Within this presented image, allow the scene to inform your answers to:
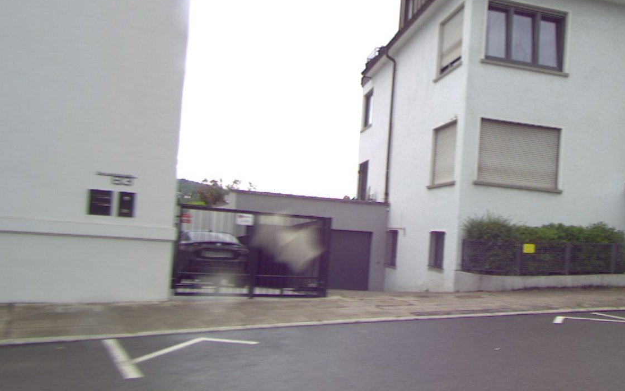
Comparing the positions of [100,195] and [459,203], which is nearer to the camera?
[100,195]

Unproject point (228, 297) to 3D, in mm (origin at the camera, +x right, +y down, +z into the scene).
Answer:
(-1434, 1683, 9673)

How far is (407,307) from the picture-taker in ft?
29.6

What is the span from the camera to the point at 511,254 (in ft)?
42.4

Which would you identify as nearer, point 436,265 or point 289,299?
point 289,299

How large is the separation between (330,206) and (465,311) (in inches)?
410

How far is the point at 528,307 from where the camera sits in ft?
31.1

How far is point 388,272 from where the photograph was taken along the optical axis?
18.8 m

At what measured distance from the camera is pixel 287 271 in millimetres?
12907

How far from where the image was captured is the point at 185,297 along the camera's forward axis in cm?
964

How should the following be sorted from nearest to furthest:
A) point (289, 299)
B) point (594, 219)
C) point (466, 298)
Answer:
point (289, 299) → point (466, 298) → point (594, 219)

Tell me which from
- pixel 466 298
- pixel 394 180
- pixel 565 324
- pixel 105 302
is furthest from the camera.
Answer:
pixel 394 180

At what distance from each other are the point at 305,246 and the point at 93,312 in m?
5.62

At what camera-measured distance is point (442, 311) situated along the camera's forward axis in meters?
9.00

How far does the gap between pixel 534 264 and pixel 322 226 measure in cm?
557

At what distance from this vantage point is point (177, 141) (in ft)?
31.9

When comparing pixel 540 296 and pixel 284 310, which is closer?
pixel 284 310

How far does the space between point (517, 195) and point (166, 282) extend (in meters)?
8.82

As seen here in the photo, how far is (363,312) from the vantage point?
8.55 metres

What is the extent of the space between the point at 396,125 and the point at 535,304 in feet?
34.2

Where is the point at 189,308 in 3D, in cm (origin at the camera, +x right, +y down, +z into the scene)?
(-182, 165, 855)

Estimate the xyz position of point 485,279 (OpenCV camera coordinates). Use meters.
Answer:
(4.02, 1.87, 12.36)

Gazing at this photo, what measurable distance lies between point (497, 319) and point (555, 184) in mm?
7130
